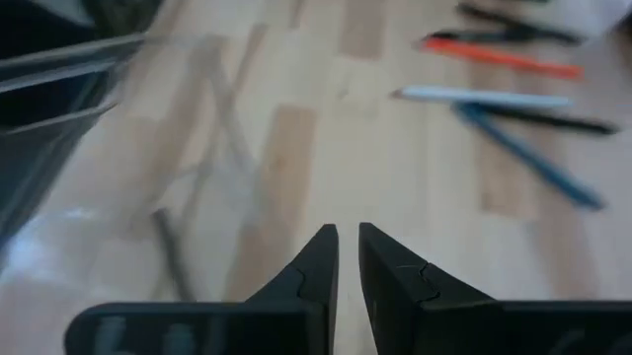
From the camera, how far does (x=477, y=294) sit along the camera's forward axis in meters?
0.061

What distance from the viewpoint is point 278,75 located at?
300 millimetres

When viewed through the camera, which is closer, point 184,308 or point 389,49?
point 184,308

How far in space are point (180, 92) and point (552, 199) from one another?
12.93 inches

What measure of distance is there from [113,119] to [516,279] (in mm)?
337

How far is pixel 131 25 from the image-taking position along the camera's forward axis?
287 millimetres

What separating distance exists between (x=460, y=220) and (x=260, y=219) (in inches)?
5.99

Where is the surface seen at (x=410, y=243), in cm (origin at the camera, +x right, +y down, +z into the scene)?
(6.8, 4.7, 23.3)

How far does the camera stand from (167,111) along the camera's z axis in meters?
0.271

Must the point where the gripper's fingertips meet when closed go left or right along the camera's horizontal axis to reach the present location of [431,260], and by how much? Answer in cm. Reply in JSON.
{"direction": "right", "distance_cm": 7.1}

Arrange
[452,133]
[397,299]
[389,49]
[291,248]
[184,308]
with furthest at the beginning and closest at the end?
[389,49], [452,133], [291,248], [397,299], [184,308]

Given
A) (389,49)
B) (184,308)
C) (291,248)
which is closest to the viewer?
(184,308)

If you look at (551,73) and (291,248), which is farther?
(551,73)

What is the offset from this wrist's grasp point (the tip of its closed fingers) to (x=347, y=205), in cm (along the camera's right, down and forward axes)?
(1.2, 0.1, 13.4)

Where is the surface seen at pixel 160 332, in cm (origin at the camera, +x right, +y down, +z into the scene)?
(-1.7, 1.7, 3.5)

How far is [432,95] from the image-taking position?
29.9 cm

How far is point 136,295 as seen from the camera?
203 millimetres

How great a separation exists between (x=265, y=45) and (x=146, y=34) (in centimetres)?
11.7

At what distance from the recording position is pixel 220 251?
22.0 cm

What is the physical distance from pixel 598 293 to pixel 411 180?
0.153m

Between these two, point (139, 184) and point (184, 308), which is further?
point (139, 184)

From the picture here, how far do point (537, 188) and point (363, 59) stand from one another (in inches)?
7.67

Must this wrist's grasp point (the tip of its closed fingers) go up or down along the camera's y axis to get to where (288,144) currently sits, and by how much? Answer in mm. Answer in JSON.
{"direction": "up", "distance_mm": 47}

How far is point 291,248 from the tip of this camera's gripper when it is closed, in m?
0.123

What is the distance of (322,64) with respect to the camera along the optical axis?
311 millimetres

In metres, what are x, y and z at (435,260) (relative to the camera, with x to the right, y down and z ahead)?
(0.085, 0.059, 0.229)

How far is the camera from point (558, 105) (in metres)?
0.308
